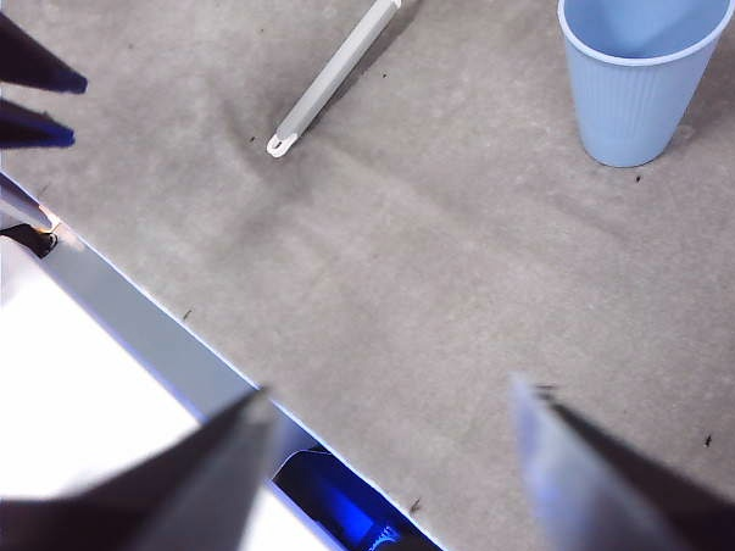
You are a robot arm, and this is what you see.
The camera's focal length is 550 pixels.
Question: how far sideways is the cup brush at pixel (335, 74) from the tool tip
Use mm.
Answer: 52 mm to the left to line up with the cup brush at pixel (335, 74).

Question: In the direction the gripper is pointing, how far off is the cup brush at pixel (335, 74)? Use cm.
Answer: Looks like 37.2 cm.

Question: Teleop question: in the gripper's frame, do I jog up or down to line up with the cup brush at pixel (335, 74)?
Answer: In the gripper's frame, pointing straight at the cup brush at pixel (335, 74) requires the gripper to move up.

